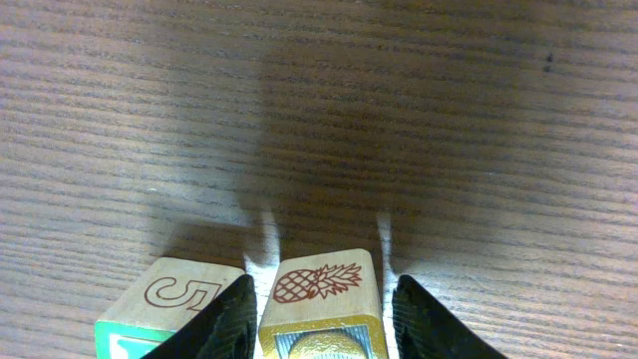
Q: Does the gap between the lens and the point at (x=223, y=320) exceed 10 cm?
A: no
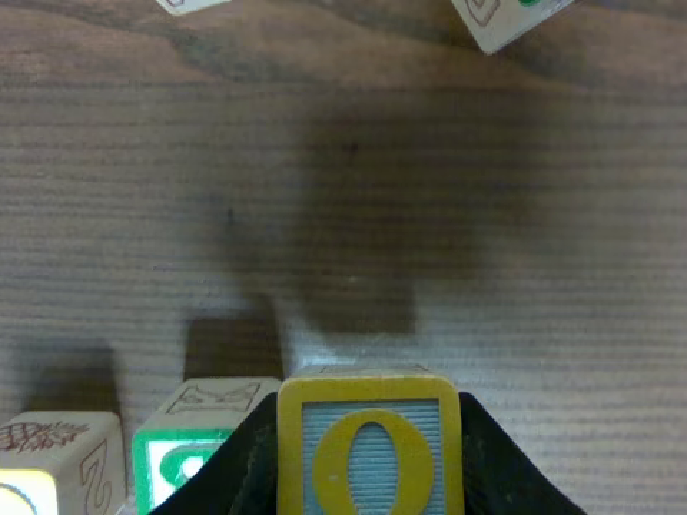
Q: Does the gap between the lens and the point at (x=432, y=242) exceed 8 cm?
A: yes
